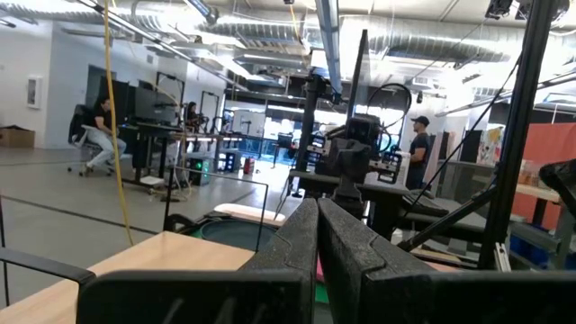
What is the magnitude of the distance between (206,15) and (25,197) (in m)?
2.854

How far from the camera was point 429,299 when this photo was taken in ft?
0.115

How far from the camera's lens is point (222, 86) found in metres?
4.993

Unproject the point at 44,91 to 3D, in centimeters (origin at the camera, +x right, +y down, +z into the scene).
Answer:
(-410.3, -122.4, 480.7)

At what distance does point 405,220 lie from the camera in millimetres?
1033

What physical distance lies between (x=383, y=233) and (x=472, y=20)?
131.78 inches

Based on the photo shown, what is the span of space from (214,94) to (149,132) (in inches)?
59.59

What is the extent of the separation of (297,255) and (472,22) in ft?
13.711

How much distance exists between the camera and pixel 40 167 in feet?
13.027

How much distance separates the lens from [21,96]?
477.2 centimetres

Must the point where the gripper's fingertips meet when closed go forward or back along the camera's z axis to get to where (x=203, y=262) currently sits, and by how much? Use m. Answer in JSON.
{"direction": "forward", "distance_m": 0.388}

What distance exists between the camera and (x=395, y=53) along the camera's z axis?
3.630m

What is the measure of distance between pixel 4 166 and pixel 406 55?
536.9 cm

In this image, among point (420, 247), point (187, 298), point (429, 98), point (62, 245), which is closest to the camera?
point (187, 298)

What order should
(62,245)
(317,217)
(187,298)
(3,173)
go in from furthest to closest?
(3,173)
(62,245)
(317,217)
(187,298)

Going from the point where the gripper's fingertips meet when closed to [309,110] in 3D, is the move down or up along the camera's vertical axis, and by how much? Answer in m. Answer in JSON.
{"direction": "up", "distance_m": 0.233}

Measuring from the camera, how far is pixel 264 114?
4755mm

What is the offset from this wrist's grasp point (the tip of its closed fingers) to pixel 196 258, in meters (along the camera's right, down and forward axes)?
(-0.173, 0.145, 0.396)

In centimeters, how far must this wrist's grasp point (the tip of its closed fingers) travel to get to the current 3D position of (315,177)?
99.0

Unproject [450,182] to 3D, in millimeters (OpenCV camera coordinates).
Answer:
(1253, 137, 2271)

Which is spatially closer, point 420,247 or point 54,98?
point 420,247

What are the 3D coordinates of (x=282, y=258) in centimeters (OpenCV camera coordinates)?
(-0.2, 2.0, 6.3)

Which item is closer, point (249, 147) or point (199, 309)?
point (199, 309)

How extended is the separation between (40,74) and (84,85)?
0.604 m

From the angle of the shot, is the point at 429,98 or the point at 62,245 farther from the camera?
the point at 429,98

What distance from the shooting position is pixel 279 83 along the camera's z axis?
488.5cm

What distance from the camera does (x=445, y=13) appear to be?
3.220 meters
